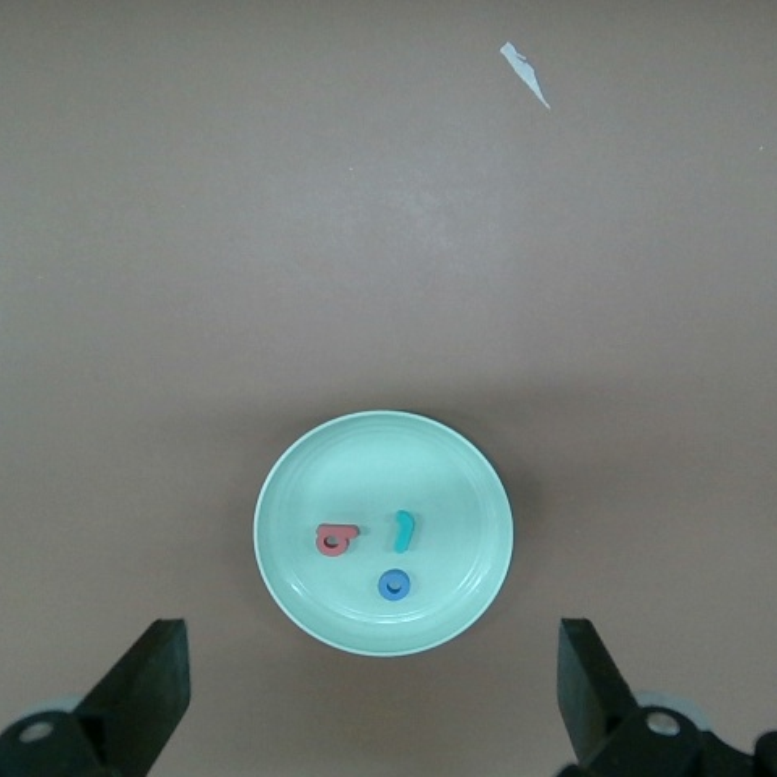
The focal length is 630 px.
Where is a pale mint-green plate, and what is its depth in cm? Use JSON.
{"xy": [371, 465], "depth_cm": 49.0}
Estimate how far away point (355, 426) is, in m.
0.479
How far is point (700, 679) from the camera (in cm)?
52.1
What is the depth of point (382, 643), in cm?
49.6
